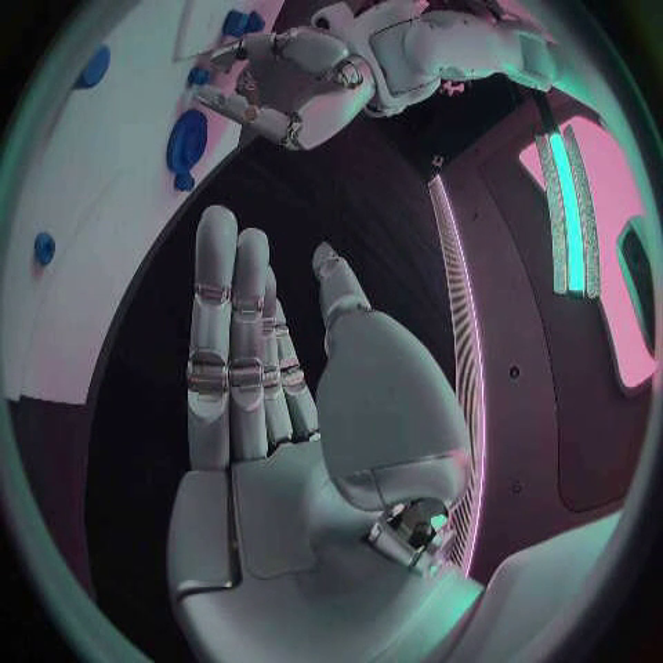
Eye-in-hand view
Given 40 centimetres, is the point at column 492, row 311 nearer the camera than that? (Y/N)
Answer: N
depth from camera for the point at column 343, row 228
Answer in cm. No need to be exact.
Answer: 72 centimetres
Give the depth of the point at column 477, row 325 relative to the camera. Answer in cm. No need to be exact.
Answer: 115 centimetres
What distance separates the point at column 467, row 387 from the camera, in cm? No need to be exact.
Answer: 100 centimetres
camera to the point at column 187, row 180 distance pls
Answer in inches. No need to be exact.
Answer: 6 inches
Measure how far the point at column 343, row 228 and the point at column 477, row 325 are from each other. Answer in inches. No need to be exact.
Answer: 48 inches
